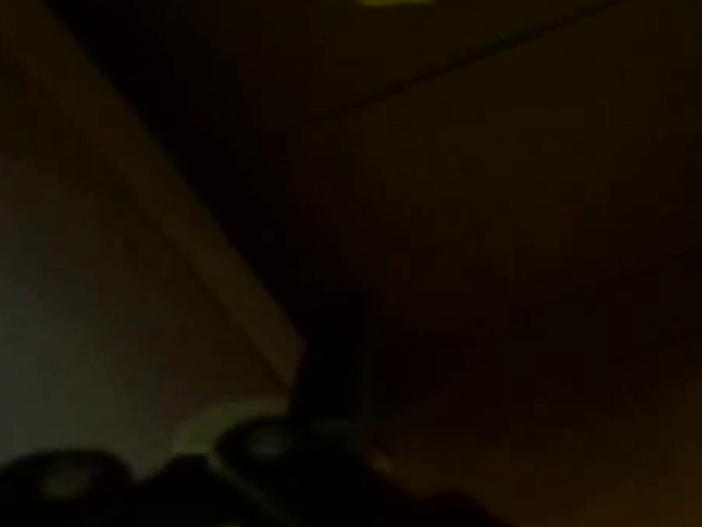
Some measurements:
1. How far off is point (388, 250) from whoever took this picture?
691 mm.
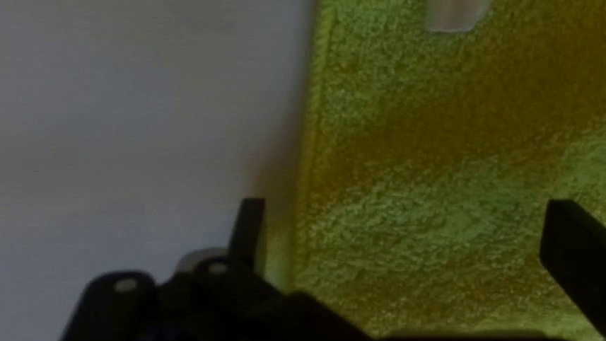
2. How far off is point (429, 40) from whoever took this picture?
169 mm.
